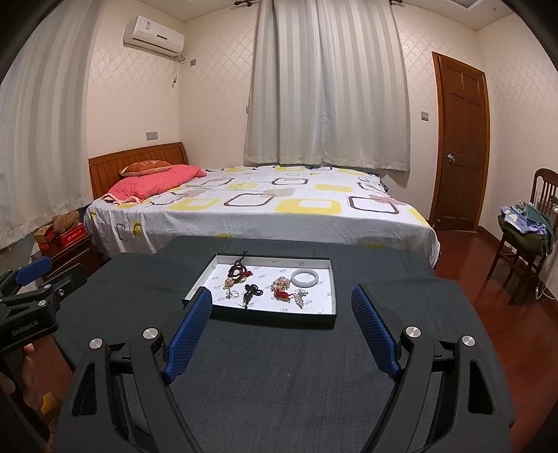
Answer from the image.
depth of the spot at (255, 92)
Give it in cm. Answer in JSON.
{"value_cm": 178}
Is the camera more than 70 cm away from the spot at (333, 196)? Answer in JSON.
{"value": true}
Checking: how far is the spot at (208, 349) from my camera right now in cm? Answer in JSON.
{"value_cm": 34}
